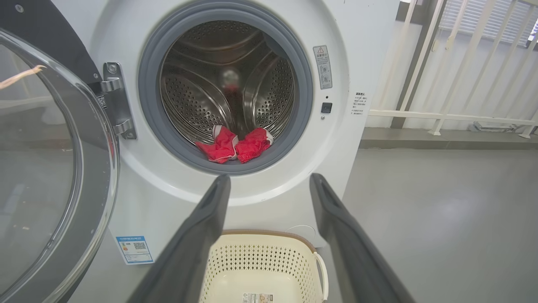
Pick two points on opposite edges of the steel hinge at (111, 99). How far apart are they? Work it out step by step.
Real size ~ 12.0 cm
Edges: (103, 64), (120, 134)
Size in the image = sqrt((120 - 103)**2 + (134 - 64)**2) = 72 px
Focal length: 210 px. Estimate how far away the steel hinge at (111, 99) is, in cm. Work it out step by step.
Depth = focal length * real size / size in the image = 210 * 12.0 / 72 = 35.0 cm
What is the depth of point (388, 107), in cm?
152.5
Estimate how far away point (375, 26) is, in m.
0.361
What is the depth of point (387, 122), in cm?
159.4
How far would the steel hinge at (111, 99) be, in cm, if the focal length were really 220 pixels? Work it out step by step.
Depth = focal length * real size / size in the image = 220 * 12.0 / 72 = 36.7 cm
